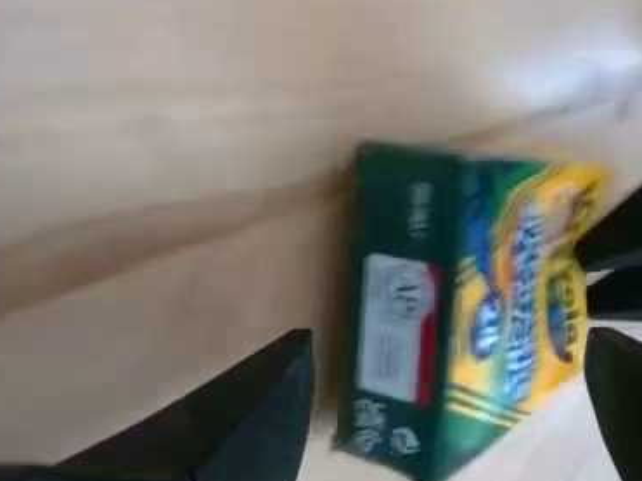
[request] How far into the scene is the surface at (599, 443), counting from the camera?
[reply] approximately 11.7 in
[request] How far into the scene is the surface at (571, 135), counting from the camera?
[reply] approximately 8.0 in
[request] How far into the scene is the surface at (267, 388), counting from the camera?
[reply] approximately 3.1 in
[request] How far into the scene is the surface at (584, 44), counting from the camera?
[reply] approximately 7.7 in
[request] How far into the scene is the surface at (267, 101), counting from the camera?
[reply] approximately 4.3 in
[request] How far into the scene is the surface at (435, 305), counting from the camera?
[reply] approximately 4.6 in
